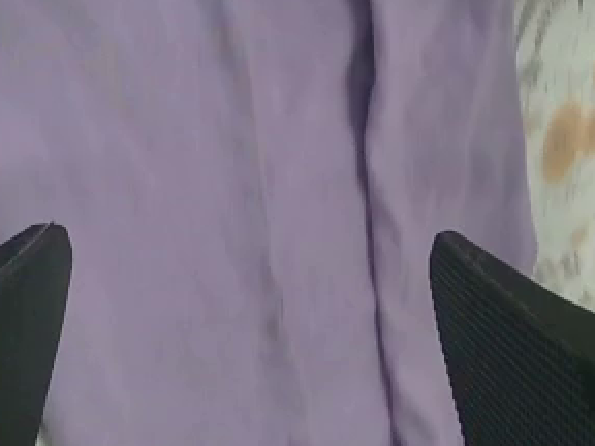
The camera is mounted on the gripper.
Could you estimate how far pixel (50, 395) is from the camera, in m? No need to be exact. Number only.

0.24

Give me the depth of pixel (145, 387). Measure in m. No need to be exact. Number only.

0.27

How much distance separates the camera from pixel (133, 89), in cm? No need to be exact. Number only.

23

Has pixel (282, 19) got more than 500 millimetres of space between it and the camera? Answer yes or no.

No

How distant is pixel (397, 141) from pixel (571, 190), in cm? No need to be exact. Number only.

19

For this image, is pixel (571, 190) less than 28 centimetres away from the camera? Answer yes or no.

No

